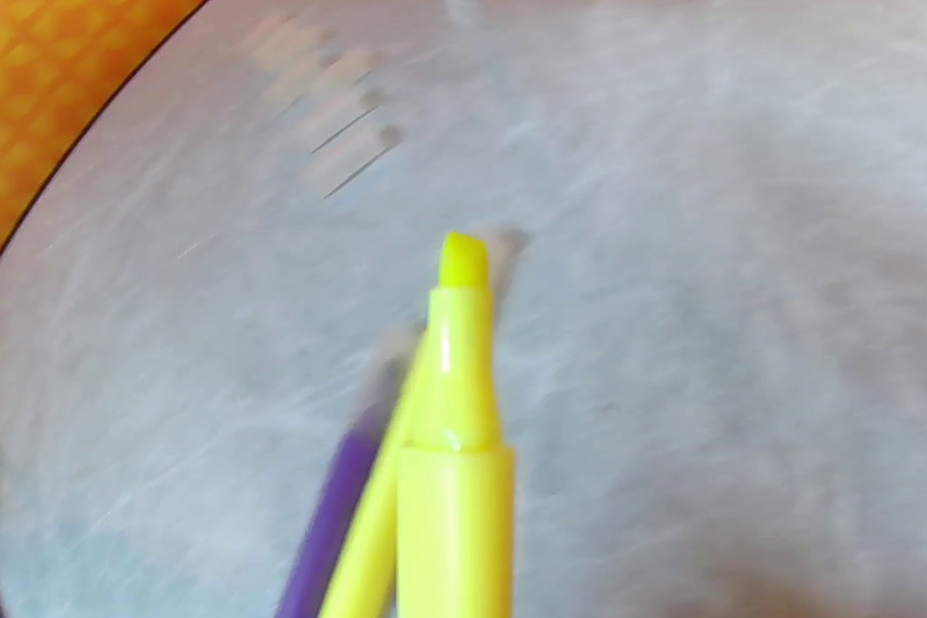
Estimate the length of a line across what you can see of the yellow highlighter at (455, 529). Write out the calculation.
True size: about 1.4 cm
Endpoints: (397, 529), (512, 530)
Size in pixels = sqrt((512 - 397)^2 + (530 - 529)^2) = 115 px
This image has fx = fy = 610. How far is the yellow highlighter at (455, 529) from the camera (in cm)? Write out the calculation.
Distance = focal length * true size / size in pixels = 610 * 1.4 / 115 = 7.4 cm
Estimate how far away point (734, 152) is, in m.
0.169
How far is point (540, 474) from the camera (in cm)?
16.1
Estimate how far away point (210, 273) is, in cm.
25.7
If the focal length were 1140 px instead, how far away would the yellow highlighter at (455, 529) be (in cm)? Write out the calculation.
Distance = focal length * true size / size in pixels = 1140 * 1.4 / 115 = 13.9 cm
